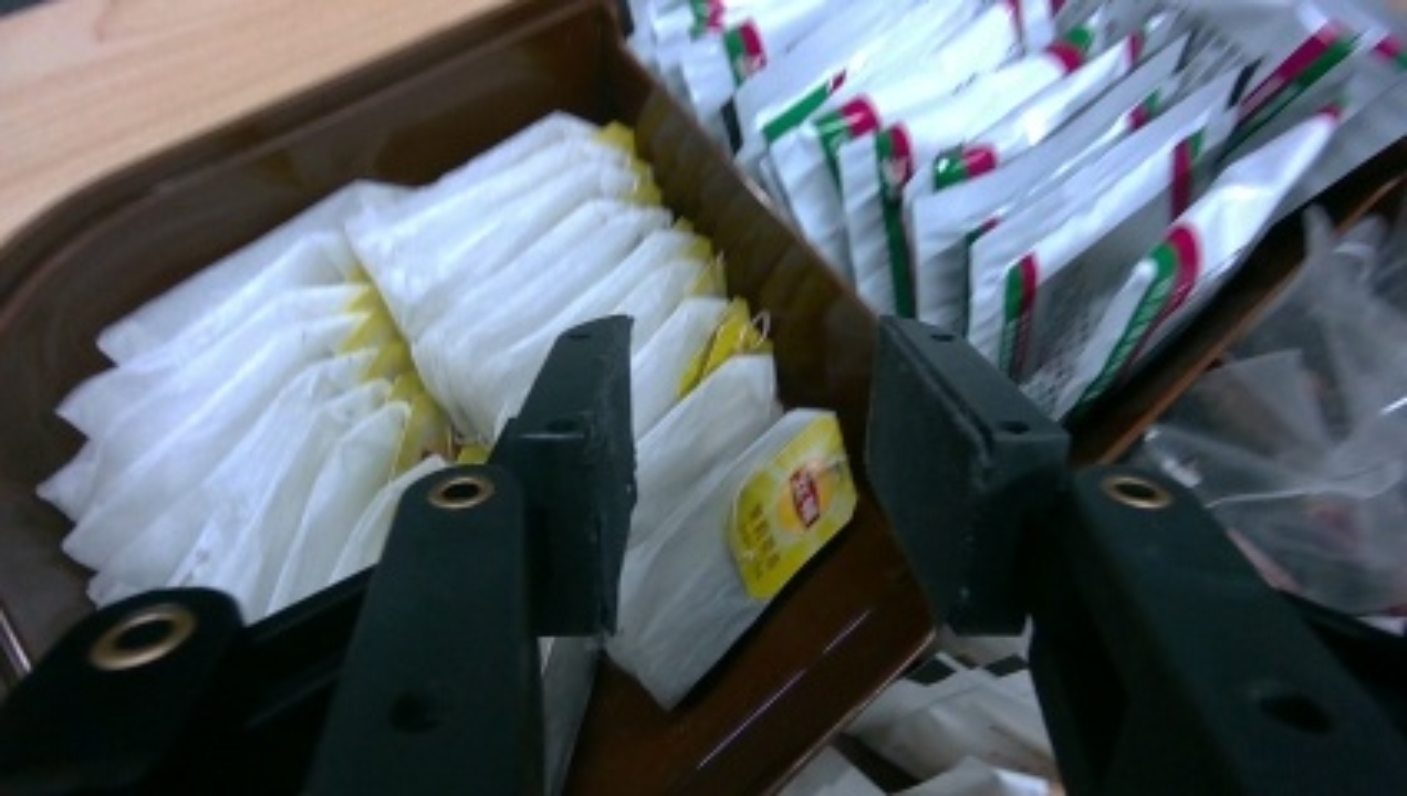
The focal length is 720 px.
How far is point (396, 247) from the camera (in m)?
0.130
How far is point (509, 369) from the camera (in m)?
0.124
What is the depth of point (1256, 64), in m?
0.144
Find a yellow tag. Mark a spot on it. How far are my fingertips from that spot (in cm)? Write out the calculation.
Where the fingertips would meet: pixel (768, 411), depth: about 11.2 cm
Yellow tag: pixel (794, 509), depth: about 13.9 cm
Ahead = object depth - fingertip depth = 13.9 - 11.2 = 2.7 cm
Right of the fingertips: about 0.8 cm
Down from the fingertips: about 1.9 cm
Total distance = sqrt(ahead^2 + right^2 + down^2) = sqrt(2.7^2 + 0.8^2 + 1.9^2) = 3.4 cm
